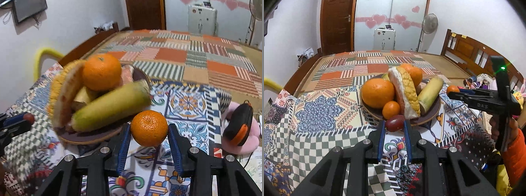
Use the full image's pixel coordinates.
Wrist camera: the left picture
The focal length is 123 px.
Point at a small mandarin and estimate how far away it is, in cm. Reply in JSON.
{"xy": [149, 128], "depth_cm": 10.5}
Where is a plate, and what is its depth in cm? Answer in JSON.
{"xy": [88, 138], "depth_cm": 14.0}
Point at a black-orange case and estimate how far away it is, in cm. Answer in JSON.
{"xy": [239, 126], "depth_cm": 22.3}
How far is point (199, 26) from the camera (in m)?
1.279
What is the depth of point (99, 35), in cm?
97.4
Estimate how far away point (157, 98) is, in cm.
21.0
